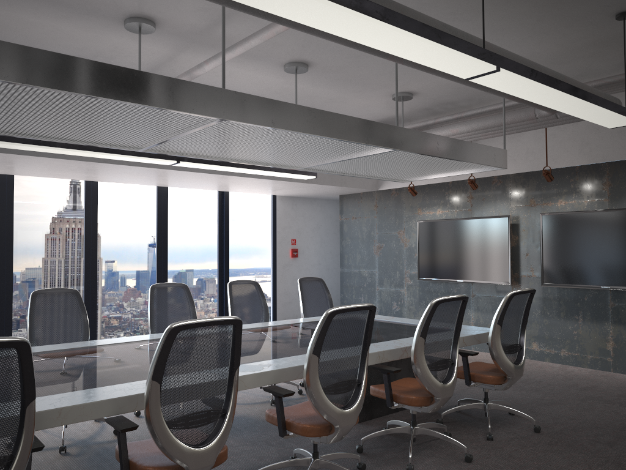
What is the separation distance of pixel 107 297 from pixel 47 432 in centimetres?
413

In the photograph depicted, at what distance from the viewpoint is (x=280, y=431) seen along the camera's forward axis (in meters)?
3.23

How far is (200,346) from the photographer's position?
103 inches

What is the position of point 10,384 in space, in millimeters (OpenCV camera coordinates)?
(-1178, 582, 2113)

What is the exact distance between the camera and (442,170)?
5698 millimetres

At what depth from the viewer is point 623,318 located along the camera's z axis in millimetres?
6429

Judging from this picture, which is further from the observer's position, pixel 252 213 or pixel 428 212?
pixel 252 213

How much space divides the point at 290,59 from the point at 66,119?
250 centimetres

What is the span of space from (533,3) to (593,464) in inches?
133

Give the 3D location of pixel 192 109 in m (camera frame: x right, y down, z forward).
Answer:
(-0.72, -0.75, 3.25)

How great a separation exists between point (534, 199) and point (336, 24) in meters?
5.75

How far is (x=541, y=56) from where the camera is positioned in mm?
5272

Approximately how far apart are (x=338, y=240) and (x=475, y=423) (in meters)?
7.01

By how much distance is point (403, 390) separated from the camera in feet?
13.0

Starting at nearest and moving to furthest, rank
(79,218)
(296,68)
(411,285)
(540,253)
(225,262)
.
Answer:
(296,68), (540,253), (79,218), (411,285), (225,262)

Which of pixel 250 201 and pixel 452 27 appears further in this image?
pixel 250 201

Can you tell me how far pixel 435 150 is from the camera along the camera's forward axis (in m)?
4.74

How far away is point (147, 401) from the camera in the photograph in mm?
2472

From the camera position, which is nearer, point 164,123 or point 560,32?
point 164,123

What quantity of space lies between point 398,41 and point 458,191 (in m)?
5.98

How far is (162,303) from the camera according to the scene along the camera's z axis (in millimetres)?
5283

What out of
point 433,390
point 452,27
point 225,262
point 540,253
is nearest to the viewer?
point 452,27

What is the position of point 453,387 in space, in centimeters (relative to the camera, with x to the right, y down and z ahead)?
(99, 107, 382)
